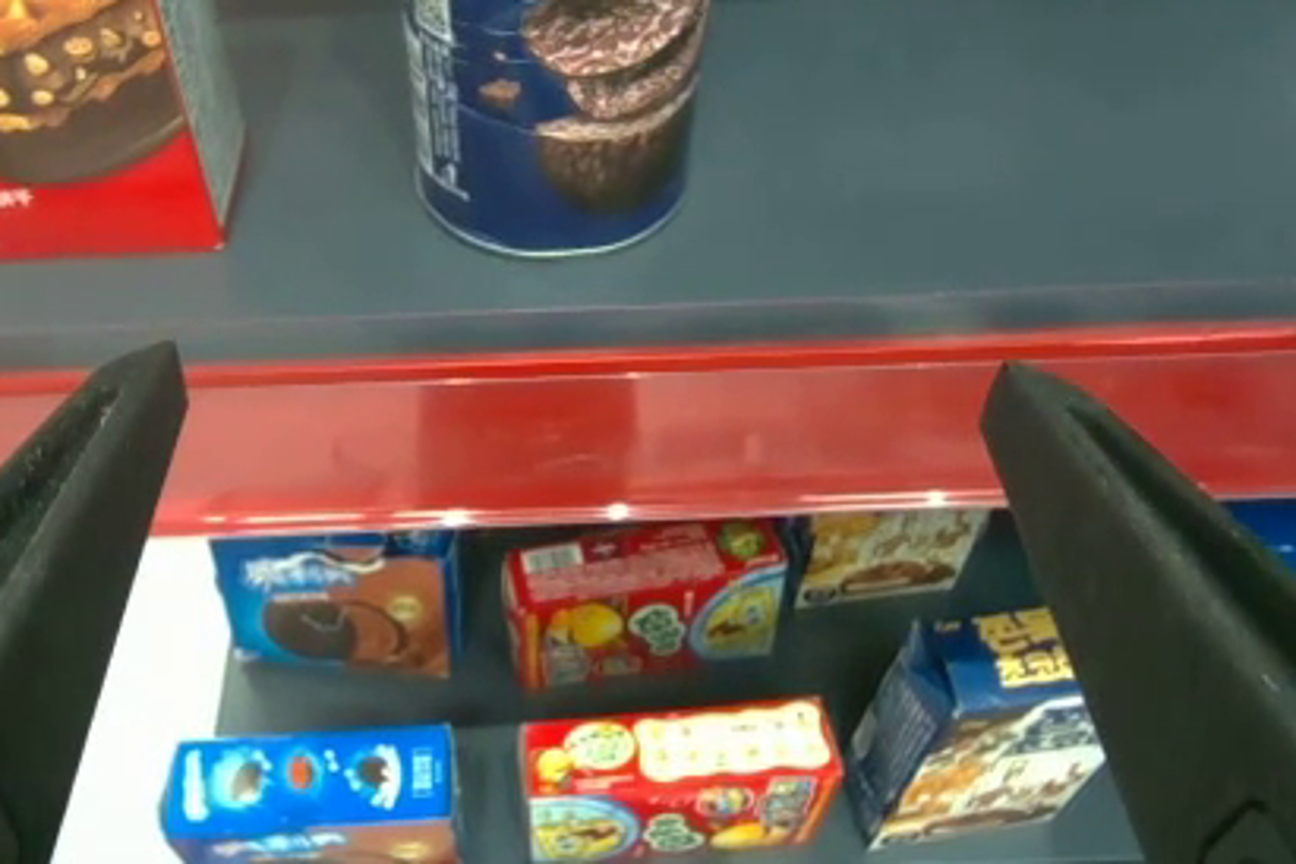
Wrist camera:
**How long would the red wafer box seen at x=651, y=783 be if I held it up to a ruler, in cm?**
14.4 cm

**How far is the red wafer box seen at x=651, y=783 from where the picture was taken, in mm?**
471 mm

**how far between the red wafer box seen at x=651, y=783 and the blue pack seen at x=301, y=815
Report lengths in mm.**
159 mm

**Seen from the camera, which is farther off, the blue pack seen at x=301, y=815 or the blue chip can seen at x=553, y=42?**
the blue pack

